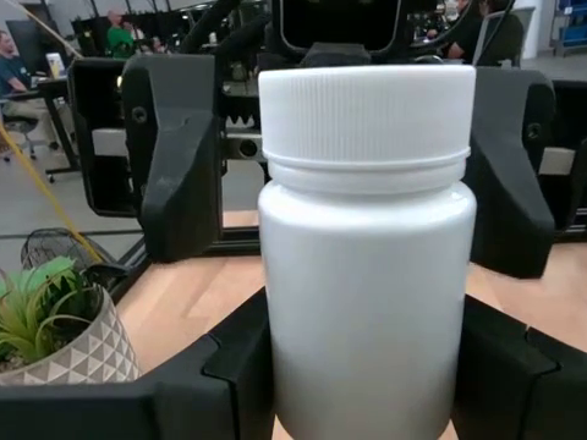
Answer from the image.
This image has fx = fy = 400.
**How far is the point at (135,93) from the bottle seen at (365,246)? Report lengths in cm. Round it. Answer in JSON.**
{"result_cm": 10}

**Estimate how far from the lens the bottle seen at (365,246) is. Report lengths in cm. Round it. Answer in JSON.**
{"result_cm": 6}

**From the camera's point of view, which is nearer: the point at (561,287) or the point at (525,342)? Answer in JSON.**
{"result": "point at (525,342)"}

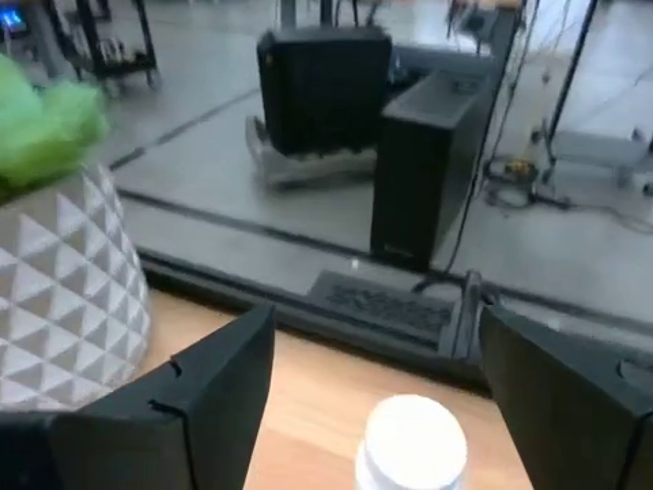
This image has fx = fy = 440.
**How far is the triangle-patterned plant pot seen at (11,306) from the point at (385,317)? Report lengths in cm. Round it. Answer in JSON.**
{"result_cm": 54}

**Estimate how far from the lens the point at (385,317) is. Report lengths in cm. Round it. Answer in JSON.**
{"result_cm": 67}

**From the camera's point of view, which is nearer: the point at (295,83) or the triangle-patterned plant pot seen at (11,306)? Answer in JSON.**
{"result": "triangle-patterned plant pot seen at (11,306)"}

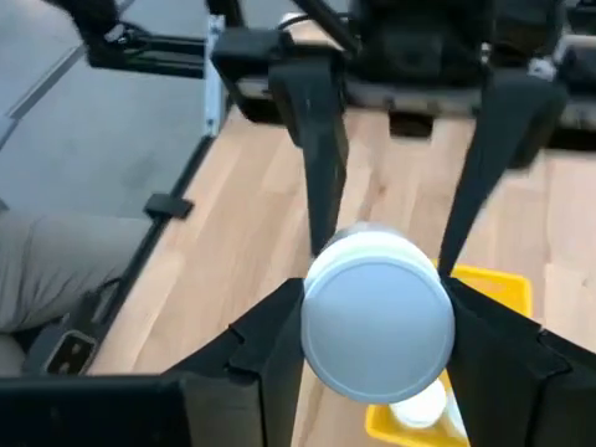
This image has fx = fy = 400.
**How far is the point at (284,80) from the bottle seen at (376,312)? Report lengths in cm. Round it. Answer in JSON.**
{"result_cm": 12}

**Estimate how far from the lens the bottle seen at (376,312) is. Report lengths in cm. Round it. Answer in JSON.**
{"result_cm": 9}

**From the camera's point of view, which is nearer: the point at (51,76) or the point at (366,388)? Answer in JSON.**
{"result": "point at (366,388)"}

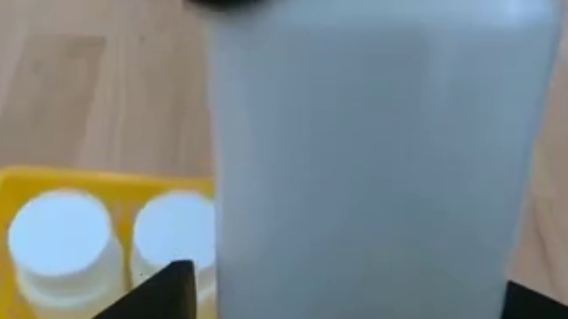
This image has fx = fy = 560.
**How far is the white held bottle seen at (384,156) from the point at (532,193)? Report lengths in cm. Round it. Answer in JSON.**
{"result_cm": 32}

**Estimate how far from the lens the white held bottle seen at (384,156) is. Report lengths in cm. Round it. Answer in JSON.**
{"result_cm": 6}

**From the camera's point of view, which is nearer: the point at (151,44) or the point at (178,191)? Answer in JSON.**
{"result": "point at (178,191)"}

